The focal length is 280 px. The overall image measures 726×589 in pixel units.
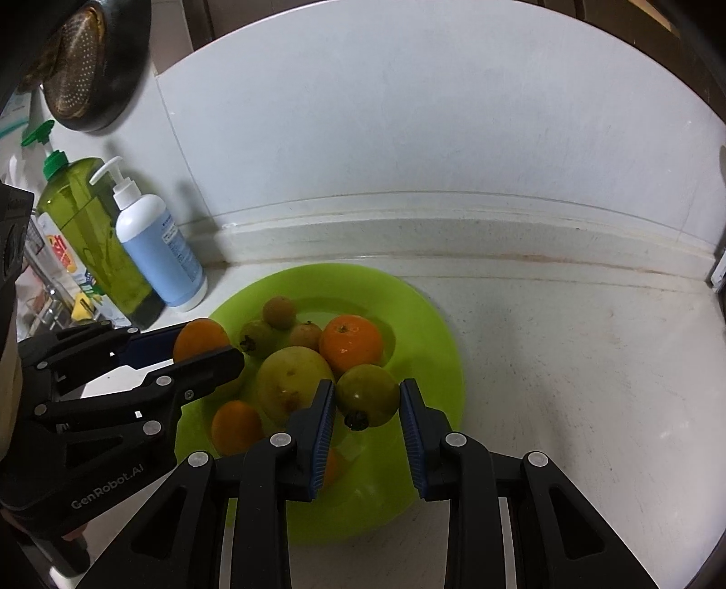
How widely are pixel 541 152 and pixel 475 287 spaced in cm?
13.9

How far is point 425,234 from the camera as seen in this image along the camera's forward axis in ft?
0.816

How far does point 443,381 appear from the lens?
0.163 m

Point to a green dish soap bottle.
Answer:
(95, 236)

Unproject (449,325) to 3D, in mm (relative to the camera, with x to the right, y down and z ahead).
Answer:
(64, 11, 211)

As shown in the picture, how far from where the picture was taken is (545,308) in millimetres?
207

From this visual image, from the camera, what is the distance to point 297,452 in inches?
2.93

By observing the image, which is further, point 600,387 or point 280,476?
point 600,387

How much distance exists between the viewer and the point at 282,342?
21.2 cm

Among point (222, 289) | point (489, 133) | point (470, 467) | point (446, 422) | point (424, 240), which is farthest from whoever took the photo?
point (222, 289)

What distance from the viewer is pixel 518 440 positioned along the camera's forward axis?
14.6 cm

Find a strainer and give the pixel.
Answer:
(86, 59)

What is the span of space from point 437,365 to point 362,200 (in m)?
0.163

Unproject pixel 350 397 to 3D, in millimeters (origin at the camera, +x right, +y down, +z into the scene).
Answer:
(-7, 35, 111)

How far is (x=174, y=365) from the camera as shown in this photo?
10.1 centimetres

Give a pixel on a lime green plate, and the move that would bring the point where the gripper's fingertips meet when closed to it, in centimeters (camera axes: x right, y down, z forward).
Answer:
(436, 326), offset (4.6, -2.6, 5.8)

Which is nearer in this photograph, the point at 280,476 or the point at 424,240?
the point at 280,476

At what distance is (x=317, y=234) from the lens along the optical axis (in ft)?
0.871

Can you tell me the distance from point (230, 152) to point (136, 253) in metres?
0.134

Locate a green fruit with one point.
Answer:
[368,394]

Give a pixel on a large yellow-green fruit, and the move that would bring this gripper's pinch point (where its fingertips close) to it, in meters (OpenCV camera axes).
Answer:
[291, 381], offset (-0.041, 0.000, 0.010)

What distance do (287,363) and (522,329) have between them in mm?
175
